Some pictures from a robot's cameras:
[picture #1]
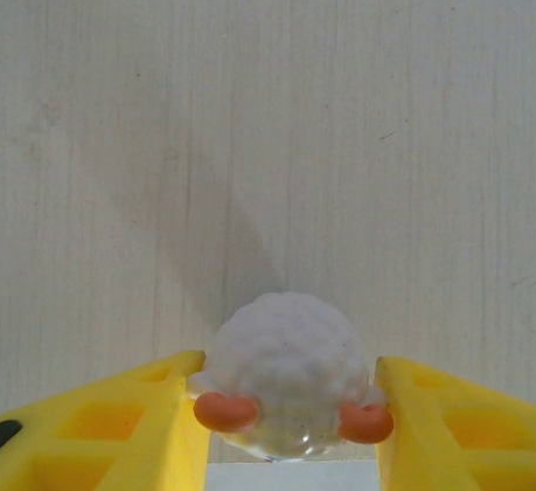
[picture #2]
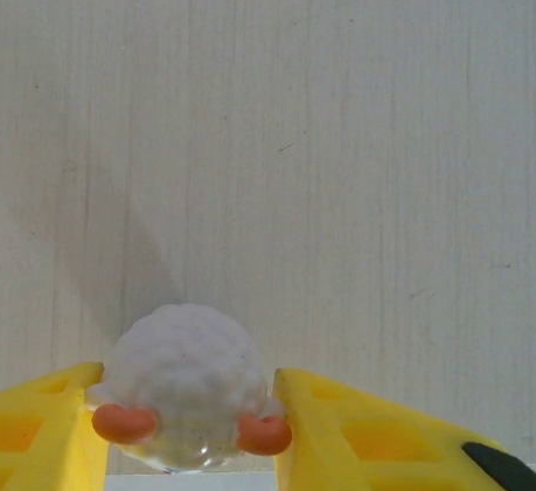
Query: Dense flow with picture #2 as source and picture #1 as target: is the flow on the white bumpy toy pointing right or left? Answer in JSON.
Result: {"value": "right"}
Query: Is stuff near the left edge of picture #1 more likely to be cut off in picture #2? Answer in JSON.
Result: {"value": "yes"}
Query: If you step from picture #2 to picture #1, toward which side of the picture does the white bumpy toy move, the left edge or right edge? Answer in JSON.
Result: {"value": "right edge"}
